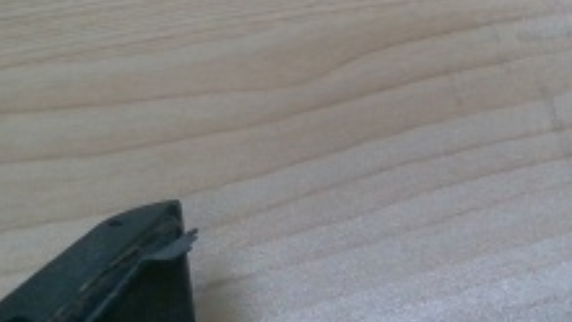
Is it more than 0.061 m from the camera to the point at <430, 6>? yes
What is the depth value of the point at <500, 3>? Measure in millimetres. Close to 131 mm.
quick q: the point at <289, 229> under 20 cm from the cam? yes
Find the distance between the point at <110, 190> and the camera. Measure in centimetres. Roughly 12.1 cm.
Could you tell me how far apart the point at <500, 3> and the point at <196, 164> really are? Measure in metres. Around 0.080 m, point to point.
